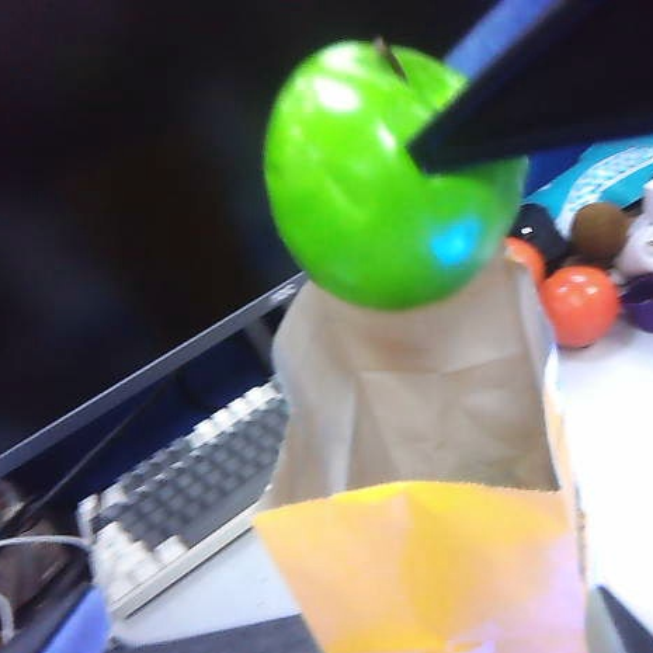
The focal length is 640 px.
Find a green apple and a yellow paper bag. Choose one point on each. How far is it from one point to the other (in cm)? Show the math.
Green apple: pixel (370, 177), depth ≈ 16.6 cm
Yellow paper bag: pixel (420, 563), depth ≈ 20.3 cm
Gap in the image plane ≈ 11.4 cm
Depth gap = 20.3 - 16.6 = 3.7 cm
Distance = √(gap in the image plane² + depth gap²) = √(11.4² + 3.7²) = 12.0 cm
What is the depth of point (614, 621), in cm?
8.4
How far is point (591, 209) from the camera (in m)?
0.640
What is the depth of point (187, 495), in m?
0.590
